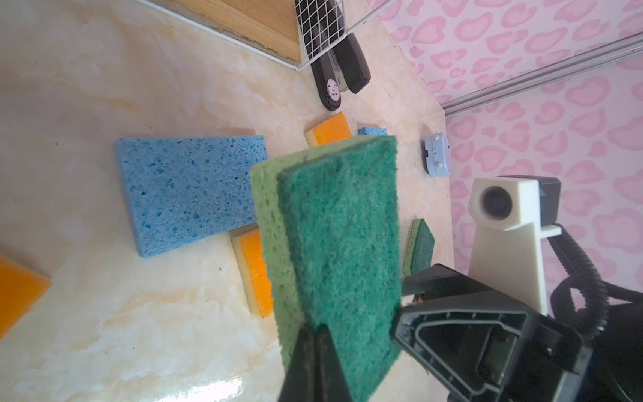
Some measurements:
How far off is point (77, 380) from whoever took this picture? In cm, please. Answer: Roughly 14.4 cm from the viewpoint.
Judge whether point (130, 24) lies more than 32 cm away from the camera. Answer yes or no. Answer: no
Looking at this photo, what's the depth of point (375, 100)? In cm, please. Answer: It's 46.0 cm away.
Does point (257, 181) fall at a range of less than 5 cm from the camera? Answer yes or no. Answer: no
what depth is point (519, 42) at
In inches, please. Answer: It's about 23.4 in away.
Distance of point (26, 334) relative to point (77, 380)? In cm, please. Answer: roughly 3.7 cm
